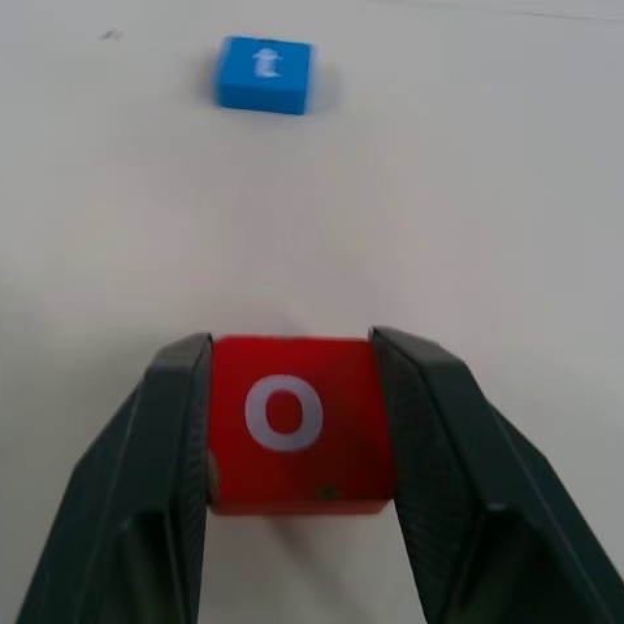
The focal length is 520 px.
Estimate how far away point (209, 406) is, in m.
0.093
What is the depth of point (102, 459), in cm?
6.4
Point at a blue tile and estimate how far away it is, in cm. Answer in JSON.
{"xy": [263, 74], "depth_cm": 17.6}
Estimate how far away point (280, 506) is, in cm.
8.8
